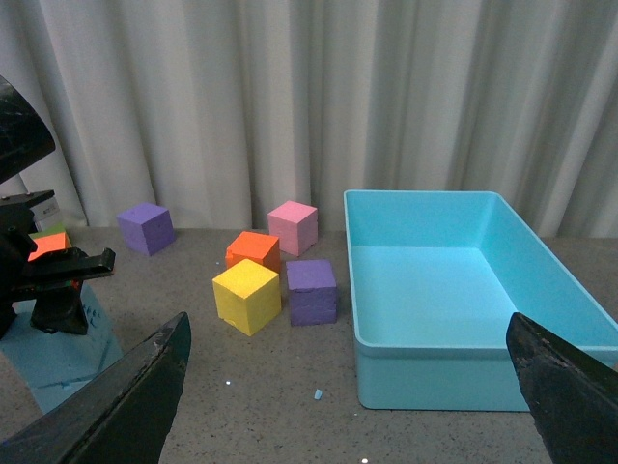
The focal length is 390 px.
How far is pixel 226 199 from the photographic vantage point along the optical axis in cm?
68.1

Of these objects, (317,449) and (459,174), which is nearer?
(317,449)

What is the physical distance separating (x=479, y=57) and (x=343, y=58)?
0.673ft

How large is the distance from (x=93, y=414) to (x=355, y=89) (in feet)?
2.005

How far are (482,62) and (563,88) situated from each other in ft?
0.452

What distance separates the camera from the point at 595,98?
57.9cm

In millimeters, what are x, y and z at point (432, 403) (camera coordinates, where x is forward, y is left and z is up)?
(369, -118, -161)

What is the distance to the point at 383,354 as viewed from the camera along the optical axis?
12.87 inches

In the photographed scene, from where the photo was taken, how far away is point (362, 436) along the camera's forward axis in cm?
35.8

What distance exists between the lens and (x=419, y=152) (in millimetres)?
667

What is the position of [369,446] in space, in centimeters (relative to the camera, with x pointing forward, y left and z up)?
(35.0, -5.5, -19.2)

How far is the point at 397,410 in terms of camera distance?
38.0 cm

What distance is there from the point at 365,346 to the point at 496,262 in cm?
34.6

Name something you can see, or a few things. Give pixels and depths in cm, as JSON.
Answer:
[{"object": "blue blocks", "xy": [68, 353], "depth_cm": 32.6}]

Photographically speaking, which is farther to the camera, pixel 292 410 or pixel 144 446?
pixel 292 410

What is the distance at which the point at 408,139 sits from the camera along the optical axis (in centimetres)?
66.6

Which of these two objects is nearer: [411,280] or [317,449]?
[317,449]

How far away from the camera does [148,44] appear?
0.576 meters
